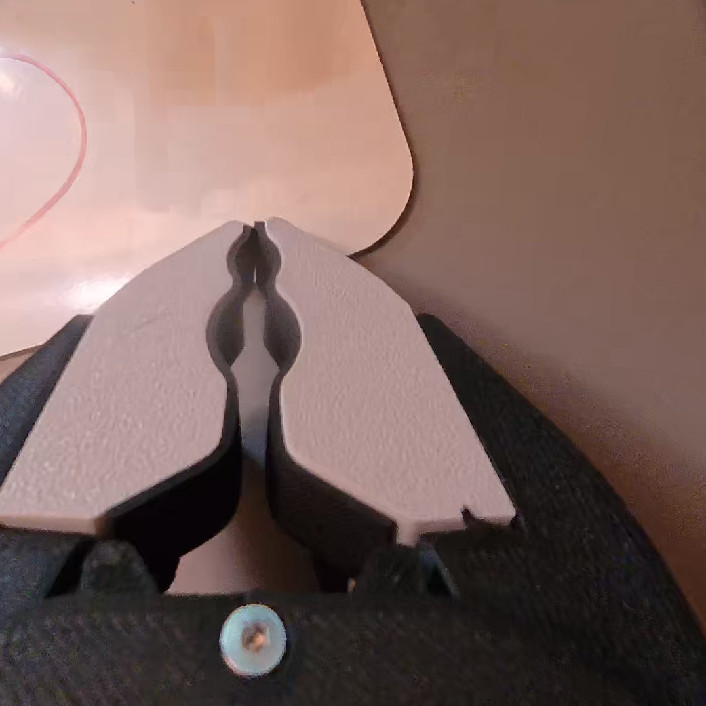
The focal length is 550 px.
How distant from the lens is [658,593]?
69 millimetres

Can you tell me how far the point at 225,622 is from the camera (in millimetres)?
55

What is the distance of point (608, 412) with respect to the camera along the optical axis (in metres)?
0.137

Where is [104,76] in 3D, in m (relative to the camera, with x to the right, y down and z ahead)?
(-0.078, -0.087, 0.149)

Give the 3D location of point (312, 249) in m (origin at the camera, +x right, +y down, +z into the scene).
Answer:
(-0.009, -0.023, 0.112)

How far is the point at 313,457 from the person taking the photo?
0.244ft

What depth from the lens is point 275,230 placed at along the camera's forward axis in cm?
11.6

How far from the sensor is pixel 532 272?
0.453ft

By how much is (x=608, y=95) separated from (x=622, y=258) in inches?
1.58

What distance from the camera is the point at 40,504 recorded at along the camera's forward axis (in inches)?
2.49

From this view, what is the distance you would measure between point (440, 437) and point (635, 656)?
0.093 feet

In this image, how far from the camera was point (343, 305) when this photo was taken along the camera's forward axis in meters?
0.100
